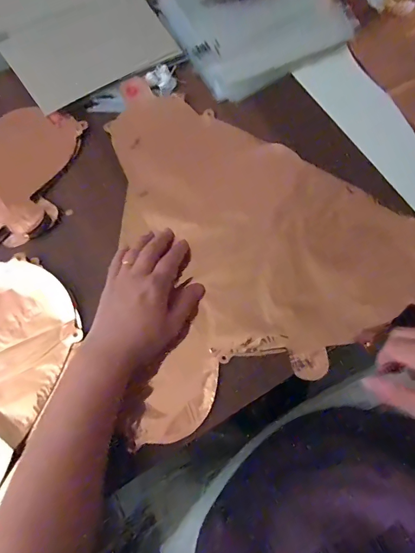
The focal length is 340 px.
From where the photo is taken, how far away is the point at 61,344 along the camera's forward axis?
37.4 centimetres

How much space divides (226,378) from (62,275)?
0.215m

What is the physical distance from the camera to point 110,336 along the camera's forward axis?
0.332 meters

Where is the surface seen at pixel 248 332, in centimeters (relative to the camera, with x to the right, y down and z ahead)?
(4.5, 6.0, 36.7)

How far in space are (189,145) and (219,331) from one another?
0.821 feet

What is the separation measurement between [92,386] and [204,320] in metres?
0.127

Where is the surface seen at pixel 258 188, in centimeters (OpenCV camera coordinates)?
(6.5, -11.0, 43.1)

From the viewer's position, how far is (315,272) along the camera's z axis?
0.389 m

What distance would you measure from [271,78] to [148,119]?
0.179 metres

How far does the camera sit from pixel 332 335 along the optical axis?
35.3cm

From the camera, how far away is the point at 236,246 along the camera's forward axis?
411 mm

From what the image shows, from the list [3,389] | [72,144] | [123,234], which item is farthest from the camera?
[72,144]

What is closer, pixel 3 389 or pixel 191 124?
pixel 3 389

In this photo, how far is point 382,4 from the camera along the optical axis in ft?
1.703

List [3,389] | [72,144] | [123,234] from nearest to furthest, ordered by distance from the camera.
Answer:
[3,389] < [123,234] < [72,144]

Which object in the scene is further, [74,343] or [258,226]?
[258,226]

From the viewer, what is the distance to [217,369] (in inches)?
14.11

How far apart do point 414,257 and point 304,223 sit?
0.132 metres

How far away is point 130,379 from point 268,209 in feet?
0.819

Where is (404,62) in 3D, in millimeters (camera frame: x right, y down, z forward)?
(318, -346, 533)

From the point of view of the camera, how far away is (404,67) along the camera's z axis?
1.757ft

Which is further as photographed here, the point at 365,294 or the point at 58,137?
the point at 58,137

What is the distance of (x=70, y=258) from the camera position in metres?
0.411
